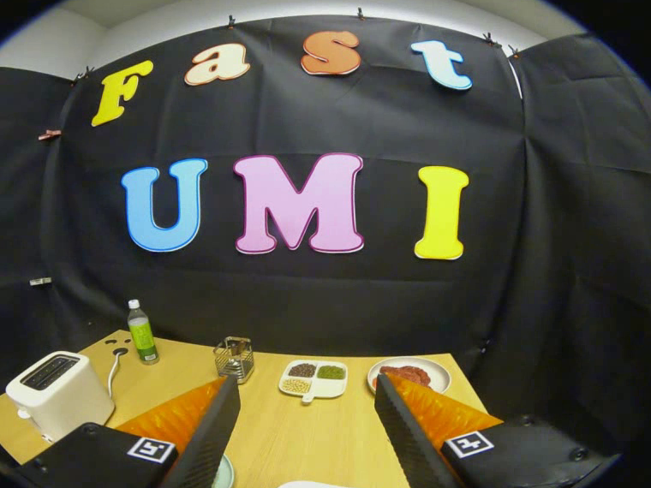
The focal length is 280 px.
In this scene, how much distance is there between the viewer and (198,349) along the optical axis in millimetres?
755

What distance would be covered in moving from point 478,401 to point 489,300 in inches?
16.94

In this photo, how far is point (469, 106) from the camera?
0.744 metres

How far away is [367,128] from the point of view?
0.761 m

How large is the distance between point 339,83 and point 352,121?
16.6 centimetres

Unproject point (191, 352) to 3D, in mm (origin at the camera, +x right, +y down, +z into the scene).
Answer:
(-411, 377, 733)

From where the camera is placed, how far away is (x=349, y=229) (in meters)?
0.774

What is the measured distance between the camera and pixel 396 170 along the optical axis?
0.763 m

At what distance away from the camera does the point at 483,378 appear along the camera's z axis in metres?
0.796

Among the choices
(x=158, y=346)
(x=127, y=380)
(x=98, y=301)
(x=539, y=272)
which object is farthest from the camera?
(x=98, y=301)

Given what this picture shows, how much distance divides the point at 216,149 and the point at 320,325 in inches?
27.37

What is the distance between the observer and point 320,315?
0.798m

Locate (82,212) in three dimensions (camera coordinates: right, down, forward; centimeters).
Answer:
(-96.7, -17.6, 81.2)

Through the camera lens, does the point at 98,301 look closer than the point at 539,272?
No

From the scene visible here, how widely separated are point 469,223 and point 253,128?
2.386 feet

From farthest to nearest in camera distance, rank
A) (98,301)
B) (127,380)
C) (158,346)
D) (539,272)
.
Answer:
1. (98,301)
2. (158,346)
3. (539,272)
4. (127,380)

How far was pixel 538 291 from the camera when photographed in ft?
2.243

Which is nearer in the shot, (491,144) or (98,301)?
(491,144)

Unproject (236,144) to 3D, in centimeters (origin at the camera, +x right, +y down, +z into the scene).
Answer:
(-26.1, -35.2, 77.3)

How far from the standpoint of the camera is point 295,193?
2.521ft

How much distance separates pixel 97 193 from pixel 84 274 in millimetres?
383

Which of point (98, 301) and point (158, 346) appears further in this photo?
point (98, 301)

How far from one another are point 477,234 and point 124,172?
3.966ft
